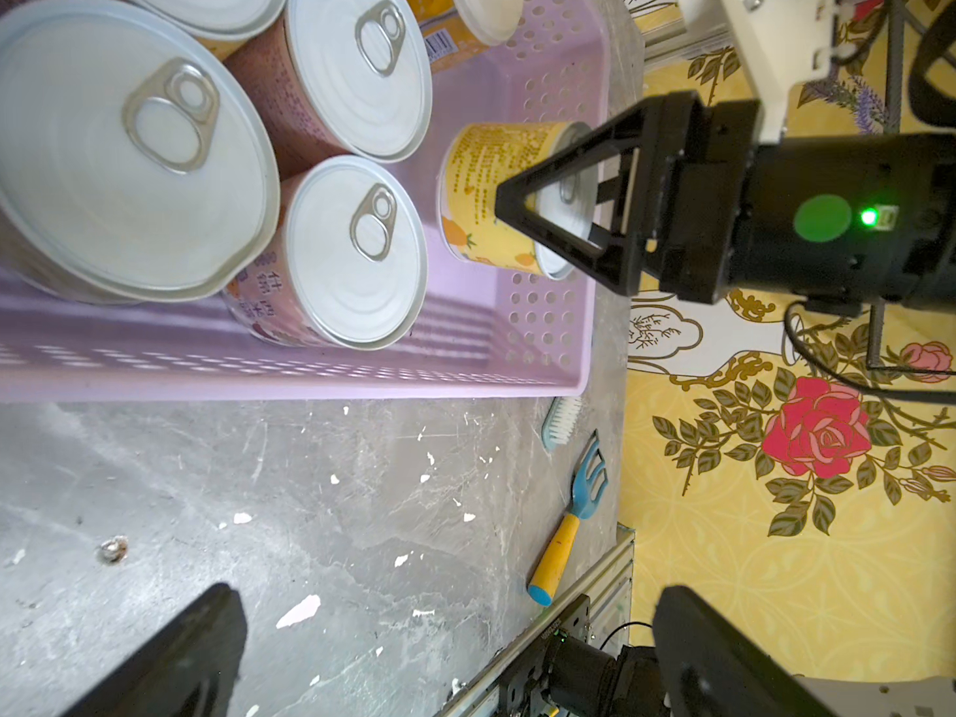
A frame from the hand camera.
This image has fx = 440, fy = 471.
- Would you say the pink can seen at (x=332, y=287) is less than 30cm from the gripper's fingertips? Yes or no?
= yes
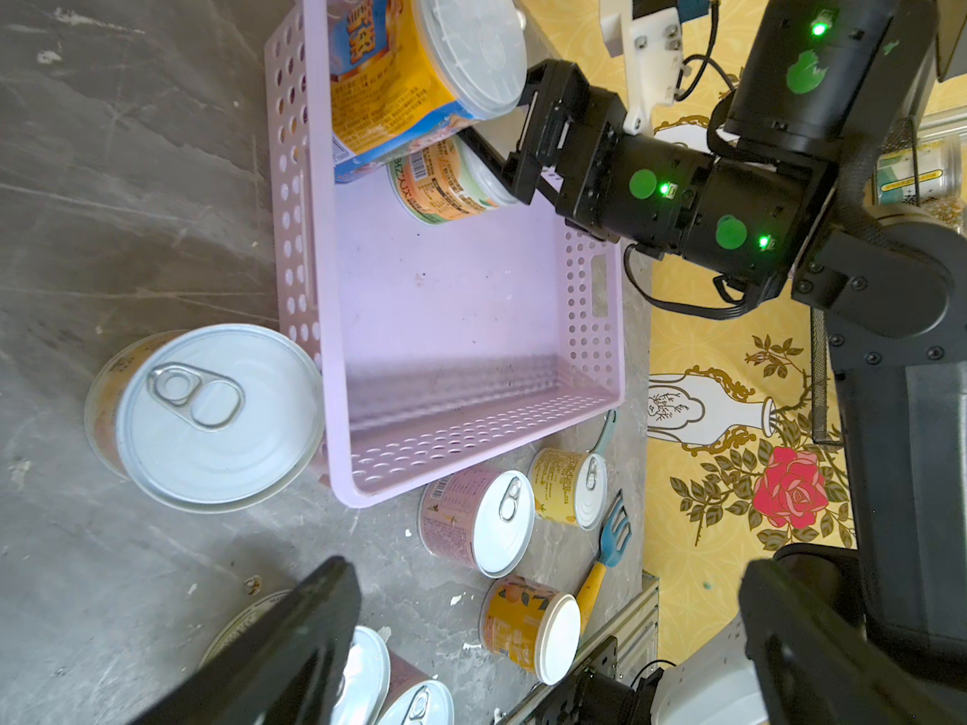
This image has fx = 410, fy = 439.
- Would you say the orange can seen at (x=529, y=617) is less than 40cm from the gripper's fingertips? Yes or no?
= yes
